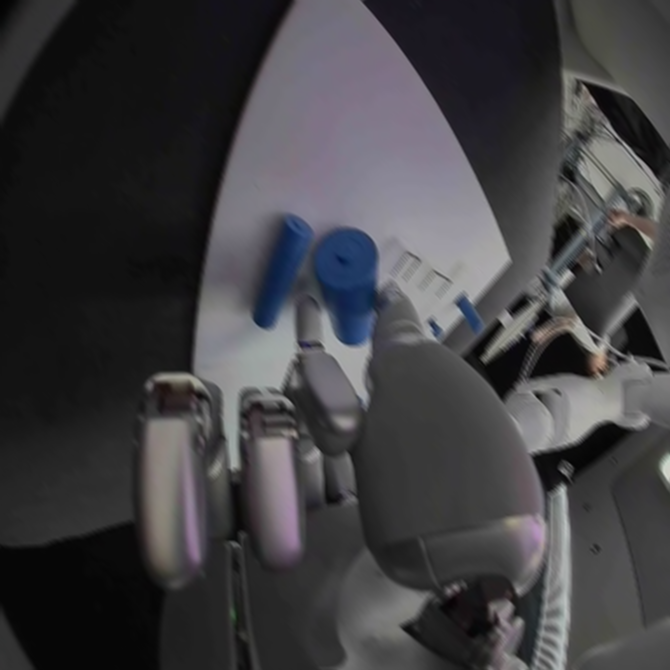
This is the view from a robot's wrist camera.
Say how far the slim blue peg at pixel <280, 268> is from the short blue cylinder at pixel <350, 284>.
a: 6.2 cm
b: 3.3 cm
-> b
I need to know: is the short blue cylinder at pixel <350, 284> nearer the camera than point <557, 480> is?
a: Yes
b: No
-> a
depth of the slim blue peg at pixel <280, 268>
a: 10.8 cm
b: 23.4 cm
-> a
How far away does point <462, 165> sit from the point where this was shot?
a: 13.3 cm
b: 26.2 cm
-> a
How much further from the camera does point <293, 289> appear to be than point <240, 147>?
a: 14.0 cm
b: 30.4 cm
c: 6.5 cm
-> c
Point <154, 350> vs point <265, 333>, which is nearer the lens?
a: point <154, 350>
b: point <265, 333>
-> a
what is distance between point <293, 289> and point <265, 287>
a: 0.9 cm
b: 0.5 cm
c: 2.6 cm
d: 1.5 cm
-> c
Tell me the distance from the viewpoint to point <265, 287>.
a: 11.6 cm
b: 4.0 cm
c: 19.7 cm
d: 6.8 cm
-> a
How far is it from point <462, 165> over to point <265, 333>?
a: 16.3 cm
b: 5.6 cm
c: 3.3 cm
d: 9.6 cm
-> a
